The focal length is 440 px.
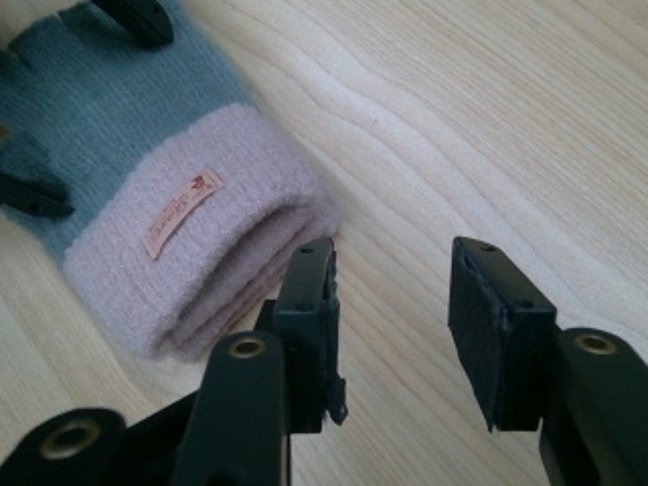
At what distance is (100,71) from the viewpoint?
7.23 inches

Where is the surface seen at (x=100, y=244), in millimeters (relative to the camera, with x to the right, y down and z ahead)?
(-71, 0, 145)

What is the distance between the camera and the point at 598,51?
181 millimetres

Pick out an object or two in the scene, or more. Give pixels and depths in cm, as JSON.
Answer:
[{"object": "pink cuff", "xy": [197, 252], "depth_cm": 13.2}]

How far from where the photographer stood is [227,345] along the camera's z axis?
7.1 centimetres

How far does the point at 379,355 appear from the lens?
0.513 ft

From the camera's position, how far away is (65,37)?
191 mm

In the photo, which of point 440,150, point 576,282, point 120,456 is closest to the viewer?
point 120,456

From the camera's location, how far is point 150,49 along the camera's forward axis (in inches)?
7.34

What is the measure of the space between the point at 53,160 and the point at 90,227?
0.045 m

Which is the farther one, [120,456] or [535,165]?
[535,165]

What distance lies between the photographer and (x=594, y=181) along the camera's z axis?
16.6cm

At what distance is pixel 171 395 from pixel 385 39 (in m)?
0.171

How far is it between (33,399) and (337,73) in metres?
0.173

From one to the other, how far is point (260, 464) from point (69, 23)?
21.2 cm

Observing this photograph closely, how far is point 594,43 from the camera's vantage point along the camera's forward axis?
18.3 cm

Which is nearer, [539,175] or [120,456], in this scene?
[120,456]

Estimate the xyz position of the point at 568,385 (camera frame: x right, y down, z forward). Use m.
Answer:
(0.036, 0.021, 0.062)
